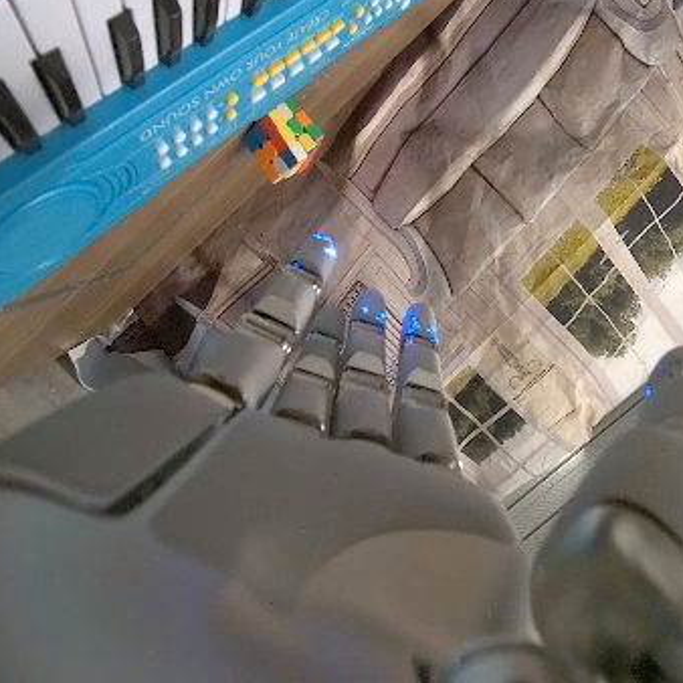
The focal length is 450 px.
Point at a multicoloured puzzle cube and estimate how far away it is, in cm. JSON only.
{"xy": [283, 138], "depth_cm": 48.6}
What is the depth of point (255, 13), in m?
0.218
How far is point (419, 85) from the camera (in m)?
0.828
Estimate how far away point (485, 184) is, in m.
0.854
